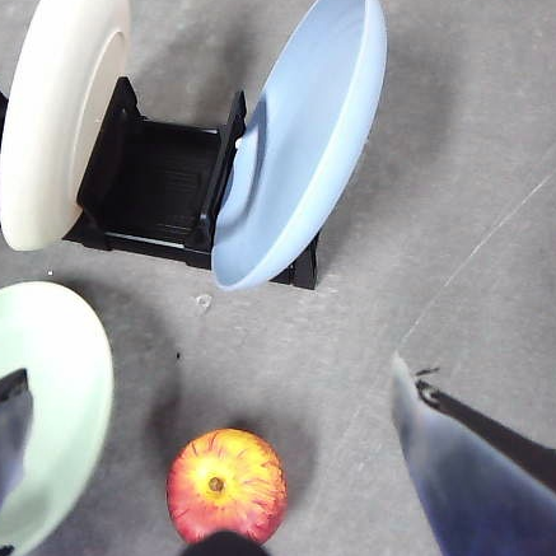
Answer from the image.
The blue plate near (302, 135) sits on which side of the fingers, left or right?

The blue plate near (302, 135)? right.

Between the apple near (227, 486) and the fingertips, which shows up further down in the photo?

In the photo, the apple near (227, 486) appears further down.

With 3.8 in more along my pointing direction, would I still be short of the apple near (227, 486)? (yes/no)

yes

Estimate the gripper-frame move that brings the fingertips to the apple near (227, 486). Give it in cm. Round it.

Move the gripper 1 cm to the right, 16 cm down and 14 cm forward.

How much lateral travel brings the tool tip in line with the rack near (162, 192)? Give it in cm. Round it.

4 cm to the left, approximately.

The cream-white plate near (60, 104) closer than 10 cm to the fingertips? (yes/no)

no

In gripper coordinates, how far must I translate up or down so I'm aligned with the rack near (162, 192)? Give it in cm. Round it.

The TCP, moving up or down in the gripper's own frame to center on the rack near (162, 192), needs to go 3 cm down.

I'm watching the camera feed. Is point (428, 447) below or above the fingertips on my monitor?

In the photo, point (428, 447) is below the fingertips.

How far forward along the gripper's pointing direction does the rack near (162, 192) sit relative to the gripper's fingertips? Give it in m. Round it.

0.34 m.

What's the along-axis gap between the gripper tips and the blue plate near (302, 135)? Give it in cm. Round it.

27 cm ahead.

